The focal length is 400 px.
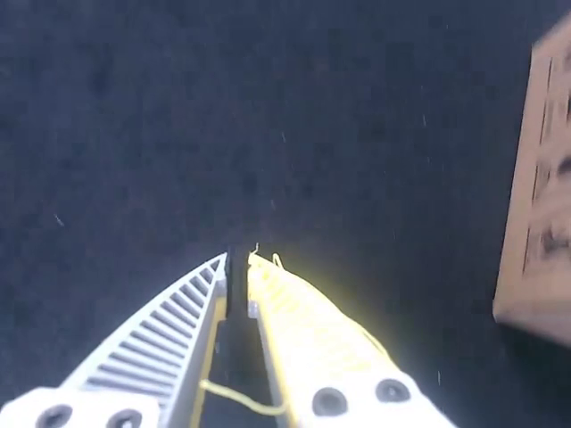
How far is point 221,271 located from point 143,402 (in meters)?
0.054

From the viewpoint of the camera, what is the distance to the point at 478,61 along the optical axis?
21.4 centimetres

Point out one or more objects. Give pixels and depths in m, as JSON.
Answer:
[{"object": "black table", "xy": [135, 107], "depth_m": 0.182}]

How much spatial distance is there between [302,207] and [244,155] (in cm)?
3.5

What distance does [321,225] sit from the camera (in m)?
0.172

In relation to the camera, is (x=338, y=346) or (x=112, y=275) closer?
(x=338, y=346)

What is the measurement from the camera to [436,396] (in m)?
0.154

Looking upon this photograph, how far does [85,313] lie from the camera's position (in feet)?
0.494

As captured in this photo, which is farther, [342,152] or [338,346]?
[342,152]

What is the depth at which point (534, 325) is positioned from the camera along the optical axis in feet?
0.512

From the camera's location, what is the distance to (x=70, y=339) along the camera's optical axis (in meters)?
0.147

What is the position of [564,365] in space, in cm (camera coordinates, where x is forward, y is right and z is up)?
(16.5, 11.8, -6.4)

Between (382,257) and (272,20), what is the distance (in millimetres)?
129

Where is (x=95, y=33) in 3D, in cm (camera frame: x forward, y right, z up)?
(19.2, -8.5, 8.3)

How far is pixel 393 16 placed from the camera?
21.6 cm

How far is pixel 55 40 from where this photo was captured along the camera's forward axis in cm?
18.9

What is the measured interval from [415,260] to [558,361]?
0.230 ft
